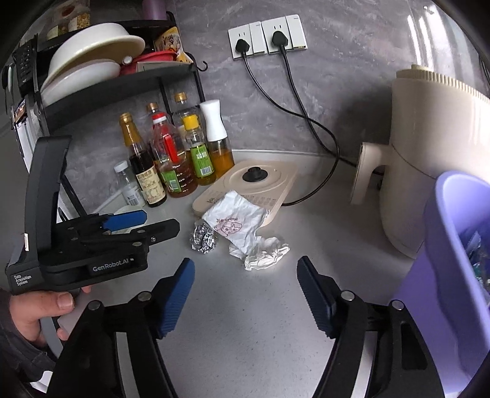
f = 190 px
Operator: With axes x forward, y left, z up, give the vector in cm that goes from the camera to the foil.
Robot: (28.5, 6.6, -4.2)
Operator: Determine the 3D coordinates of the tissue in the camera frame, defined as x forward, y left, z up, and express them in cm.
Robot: (25.3, -2.7, -5.8)
